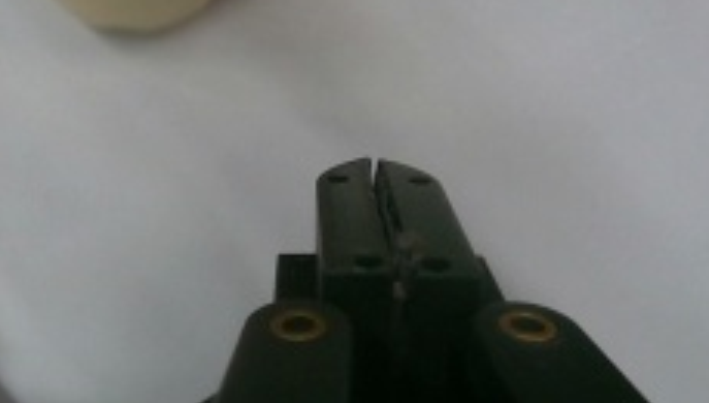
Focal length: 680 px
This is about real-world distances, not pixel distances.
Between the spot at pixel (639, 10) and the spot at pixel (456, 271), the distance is 12.9 centimeters.
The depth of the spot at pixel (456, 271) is 7.9 centimeters.
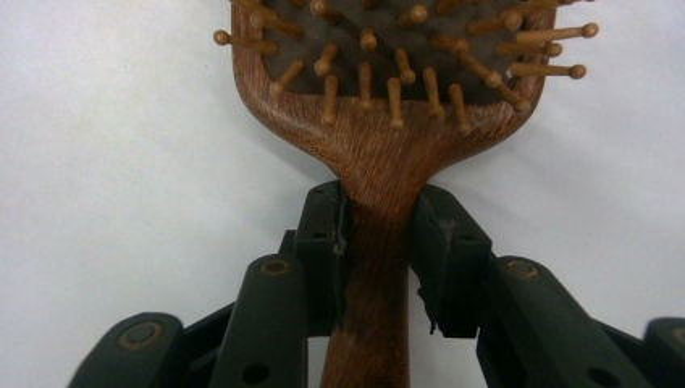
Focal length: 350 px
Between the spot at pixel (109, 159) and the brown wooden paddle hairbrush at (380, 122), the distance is 8.2 centimeters.
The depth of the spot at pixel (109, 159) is 10.3 centimeters.
